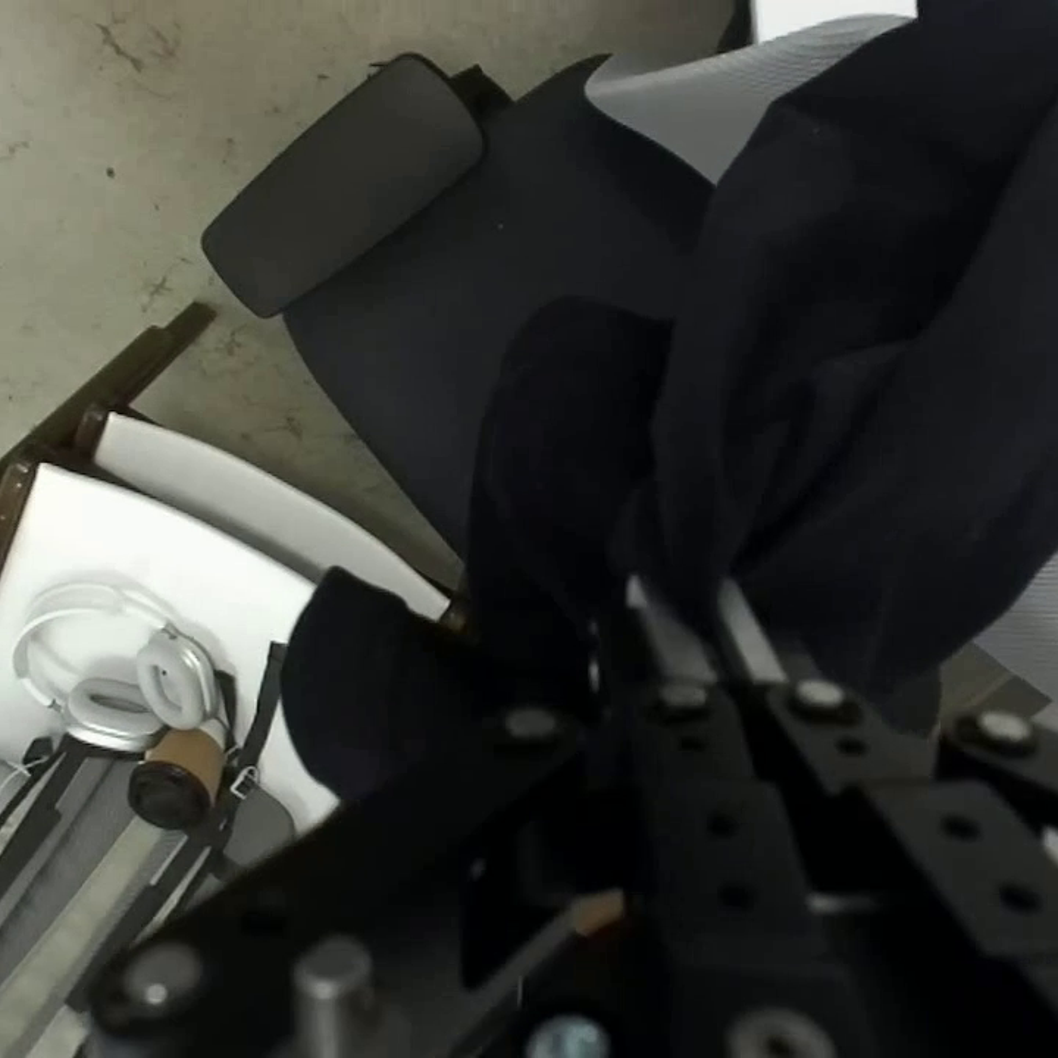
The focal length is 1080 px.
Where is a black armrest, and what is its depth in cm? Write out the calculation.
Pixel: (343, 184)
Endpoints: (225, 282), (454, 93)
Size in the image = √((454 − 225)² + (282 − 93)²) = 297 px
True size ≈ 22.6 cm
Depth = focal length × true size ÷ size in the image = 1080 × 22.6 ÷ 297 = 82.2 cm
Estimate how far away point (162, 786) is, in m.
1.08
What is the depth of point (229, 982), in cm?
8.5
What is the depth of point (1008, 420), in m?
0.18
